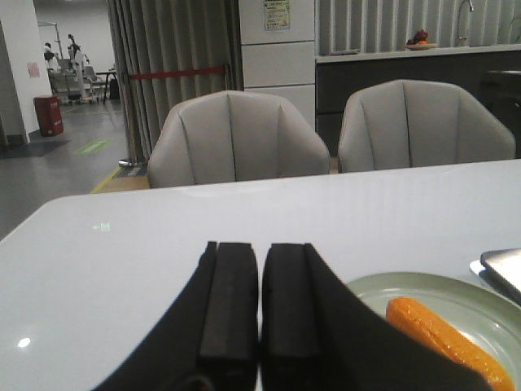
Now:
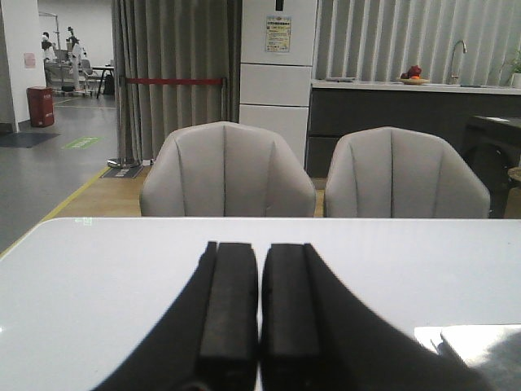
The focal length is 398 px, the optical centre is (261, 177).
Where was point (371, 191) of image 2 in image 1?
[387, 148]
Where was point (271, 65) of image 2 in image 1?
[272, 45]
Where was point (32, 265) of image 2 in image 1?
[38, 238]
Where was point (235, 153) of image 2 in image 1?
[242, 121]
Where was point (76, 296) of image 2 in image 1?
[84, 261]
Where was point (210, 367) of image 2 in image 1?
on the gripper
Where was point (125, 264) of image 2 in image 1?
[135, 229]
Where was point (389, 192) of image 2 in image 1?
[406, 147]
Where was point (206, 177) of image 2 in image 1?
[214, 148]
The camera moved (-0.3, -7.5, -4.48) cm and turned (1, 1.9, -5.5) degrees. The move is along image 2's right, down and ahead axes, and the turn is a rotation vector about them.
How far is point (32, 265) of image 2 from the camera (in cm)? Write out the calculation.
Same point in image 1: (38, 238)
Lens distortion: small
With the camera's turn undone = (38, 238) rotated by (-1, -1.9, 5.5) degrees = (14, 224)
Shift in y = 224 - 265 = -41 px
Pixels from centre = 224 - 177 = 47 px
Depth = (focal length × move down - pixels from centre × move ahead) / shift = (398 × (-7.5) - 47 × (-4.48)) / (-41) = (-2985 - (-210.56)) / (-41) = -2774.44 / (-41) = 67.7 cm
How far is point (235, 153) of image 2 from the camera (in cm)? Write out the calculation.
Same point in image 1: (242, 121)
Lens distortion: small
With the camera's turn undone = (242, 121) rotated by (-1, -1.9, 5.5) degrees = (234, 126)
Shift in y = 126 - 153 = -27 px
Pixels from centre = 126 - 177 = -51 px
Depth = (focal length × move down - pixels from centre × move ahead) / shift = (398 × (-7.5) - (-51) × (-4.48)) / (-27) = (-2985 - 228.48) / (-27) = -3213.48 / (-27) = 119.0 cm
